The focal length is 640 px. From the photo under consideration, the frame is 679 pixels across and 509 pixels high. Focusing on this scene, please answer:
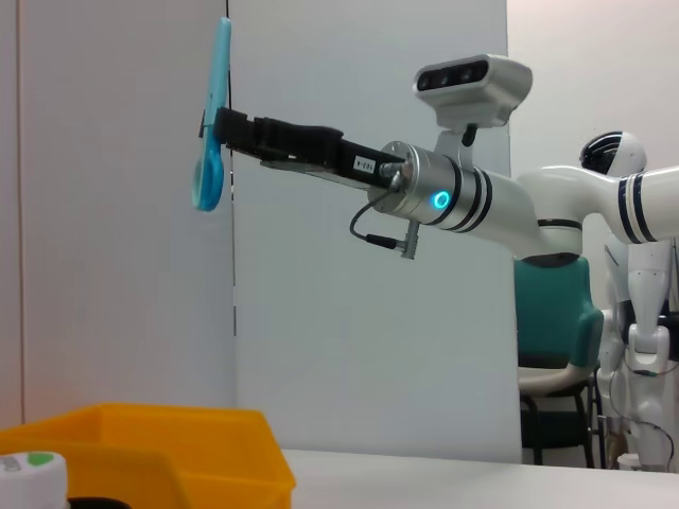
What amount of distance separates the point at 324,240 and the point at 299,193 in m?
0.08

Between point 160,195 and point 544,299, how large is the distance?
51.78 inches

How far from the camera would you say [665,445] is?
1.72 m

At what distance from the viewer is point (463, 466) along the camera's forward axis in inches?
31.71

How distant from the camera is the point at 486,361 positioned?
2.763ft

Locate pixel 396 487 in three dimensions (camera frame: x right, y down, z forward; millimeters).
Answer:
(72, 261, 737)

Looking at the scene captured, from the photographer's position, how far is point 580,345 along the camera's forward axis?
1530 millimetres

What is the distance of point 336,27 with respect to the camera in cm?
91.2

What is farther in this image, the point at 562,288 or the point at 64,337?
the point at 562,288

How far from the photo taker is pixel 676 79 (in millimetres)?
2411

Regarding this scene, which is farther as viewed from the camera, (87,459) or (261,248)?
(261,248)

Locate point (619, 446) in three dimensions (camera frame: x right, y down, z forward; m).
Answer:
(0.986, 0.655, 2.246)

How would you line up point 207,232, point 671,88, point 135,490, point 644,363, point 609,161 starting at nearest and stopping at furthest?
point 135,490 → point 207,232 → point 644,363 → point 609,161 → point 671,88

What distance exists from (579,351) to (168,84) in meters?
1.16

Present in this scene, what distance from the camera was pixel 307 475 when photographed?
0.79 meters

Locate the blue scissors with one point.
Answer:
(212, 118)

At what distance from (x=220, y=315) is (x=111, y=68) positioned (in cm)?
36.2

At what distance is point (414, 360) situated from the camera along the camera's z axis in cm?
86.8
